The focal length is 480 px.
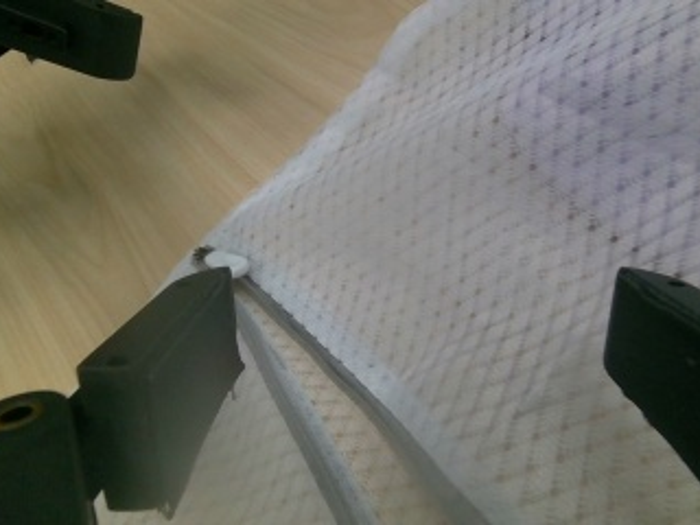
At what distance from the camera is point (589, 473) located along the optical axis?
11.7 cm

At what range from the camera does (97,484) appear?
0.068m

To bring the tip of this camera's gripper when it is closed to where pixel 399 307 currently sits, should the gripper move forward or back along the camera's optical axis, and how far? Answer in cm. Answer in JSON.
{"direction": "forward", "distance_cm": 5.1}

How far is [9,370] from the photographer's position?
212 mm

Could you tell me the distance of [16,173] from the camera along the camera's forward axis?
0.917 ft

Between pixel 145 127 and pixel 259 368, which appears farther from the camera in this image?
pixel 145 127

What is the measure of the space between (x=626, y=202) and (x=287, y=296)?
0.398ft

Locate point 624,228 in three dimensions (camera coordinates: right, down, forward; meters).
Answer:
(0.084, -0.010, 0.140)

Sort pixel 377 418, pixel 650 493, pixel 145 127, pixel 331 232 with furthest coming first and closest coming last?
pixel 145 127 → pixel 331 232 → pixel 377 418 → pixel 650 493

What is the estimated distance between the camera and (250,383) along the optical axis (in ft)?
0.555

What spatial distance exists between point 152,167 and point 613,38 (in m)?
0.211

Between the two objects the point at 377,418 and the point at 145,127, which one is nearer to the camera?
the point at 377,418

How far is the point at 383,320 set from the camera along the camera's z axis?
0.535ft

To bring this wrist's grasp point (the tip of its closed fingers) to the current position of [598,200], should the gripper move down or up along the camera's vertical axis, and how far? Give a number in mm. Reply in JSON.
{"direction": "up", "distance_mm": 26}

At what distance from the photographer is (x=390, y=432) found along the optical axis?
144mm

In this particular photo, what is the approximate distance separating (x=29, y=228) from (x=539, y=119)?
0.250 meters

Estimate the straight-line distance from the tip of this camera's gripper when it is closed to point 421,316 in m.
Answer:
0.047

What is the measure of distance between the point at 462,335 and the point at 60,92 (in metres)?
0.300

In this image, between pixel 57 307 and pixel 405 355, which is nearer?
pixel 405 355

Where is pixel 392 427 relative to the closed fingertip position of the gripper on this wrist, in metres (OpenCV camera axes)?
(-0.002, 0.044, 0.032)

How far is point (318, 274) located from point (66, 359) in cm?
11.4

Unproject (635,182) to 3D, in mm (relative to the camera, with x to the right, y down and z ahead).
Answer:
(88, -25, 141)

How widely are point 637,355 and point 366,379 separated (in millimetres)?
88

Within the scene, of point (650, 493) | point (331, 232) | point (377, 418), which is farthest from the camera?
point (331, 232)

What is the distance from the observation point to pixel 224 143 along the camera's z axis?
237mm

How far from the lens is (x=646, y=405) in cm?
8.1

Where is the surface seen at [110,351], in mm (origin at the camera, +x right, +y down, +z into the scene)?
(-34, 13, 69)
